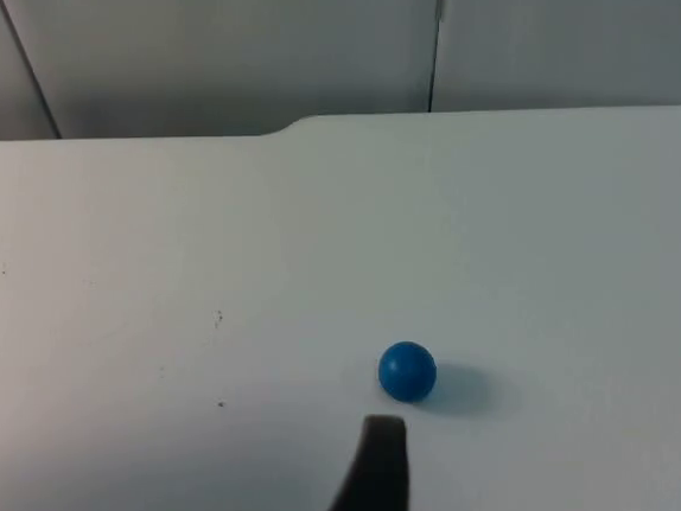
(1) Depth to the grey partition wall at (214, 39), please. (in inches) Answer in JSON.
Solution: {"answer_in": 29.1}
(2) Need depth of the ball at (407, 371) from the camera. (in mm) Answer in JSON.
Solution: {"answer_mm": 502}
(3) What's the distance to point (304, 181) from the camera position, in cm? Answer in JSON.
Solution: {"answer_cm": 69.1}
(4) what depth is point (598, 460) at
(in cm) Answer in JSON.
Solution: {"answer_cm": 49.9}
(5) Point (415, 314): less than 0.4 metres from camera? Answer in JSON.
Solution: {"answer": false}
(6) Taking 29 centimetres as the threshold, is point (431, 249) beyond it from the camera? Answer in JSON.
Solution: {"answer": true}
